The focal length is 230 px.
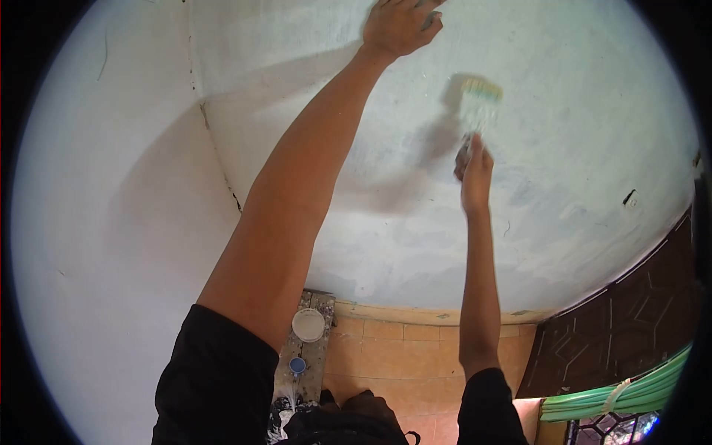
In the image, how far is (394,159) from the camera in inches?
18.52

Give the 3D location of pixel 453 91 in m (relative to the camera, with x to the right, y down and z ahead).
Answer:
(0.163, -0.246, 0.326)

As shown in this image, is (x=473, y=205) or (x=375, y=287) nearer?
(x=473, y=205)

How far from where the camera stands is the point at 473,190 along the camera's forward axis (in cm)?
32.6

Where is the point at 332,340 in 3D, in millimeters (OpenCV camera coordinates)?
(-196, 747, 1423)

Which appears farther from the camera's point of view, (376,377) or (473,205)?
(376,377)

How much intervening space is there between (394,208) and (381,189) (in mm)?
79

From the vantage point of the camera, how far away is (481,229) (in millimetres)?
329

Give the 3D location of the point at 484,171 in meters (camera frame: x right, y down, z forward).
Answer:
(0.197, -0.095, 0.318)

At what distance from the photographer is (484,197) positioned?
1.062 feet

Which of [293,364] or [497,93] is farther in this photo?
[293,364]

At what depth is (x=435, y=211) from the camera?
595 mm

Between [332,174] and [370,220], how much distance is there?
1.516 ft

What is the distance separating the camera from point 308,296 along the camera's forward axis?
1132 mm

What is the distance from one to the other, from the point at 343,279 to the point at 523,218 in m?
0.765

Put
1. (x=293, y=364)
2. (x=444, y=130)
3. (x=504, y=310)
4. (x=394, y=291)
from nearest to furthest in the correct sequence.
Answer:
(x=444, y=130)
(x=293, y=364)
(x=394, y=291)
(x=504, y=310)

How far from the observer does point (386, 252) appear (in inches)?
31.00

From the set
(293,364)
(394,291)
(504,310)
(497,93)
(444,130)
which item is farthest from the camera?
(504,310)

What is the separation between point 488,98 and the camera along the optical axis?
0.280m

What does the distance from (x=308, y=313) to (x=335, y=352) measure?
1.959ft

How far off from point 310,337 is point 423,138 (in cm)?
87.0

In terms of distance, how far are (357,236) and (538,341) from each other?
216.3cm

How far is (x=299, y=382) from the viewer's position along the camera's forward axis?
0.880m
